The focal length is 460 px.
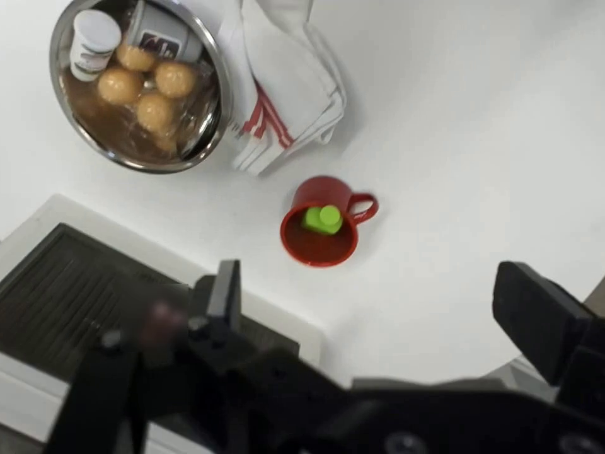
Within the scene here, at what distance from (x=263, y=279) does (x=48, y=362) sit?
319 millimetres

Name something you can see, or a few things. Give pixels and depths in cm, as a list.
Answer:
- round table (480, 127): 54.0 cm

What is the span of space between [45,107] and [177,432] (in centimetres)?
44.4

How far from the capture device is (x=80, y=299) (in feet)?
1.859

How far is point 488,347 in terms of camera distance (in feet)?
2.410

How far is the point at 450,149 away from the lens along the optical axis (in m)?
0.561

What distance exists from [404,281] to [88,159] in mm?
483

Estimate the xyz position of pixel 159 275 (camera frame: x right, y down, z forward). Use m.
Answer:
(-0.210, 0.071, 0.665)

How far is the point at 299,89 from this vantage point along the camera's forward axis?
480 mm

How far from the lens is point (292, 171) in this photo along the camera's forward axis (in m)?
0.604

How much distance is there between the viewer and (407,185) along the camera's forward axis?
0.595 m

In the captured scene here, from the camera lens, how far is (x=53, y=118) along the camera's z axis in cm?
60.2

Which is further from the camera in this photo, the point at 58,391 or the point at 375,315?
the point at 375,315

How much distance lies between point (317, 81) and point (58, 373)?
41.4 centimetres

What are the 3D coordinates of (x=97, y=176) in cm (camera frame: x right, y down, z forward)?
(-29.3, -7.2, 64.7)

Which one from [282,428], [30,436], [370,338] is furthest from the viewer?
[370,338]

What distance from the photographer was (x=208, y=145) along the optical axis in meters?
0.492

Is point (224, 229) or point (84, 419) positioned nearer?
point (84, 419)
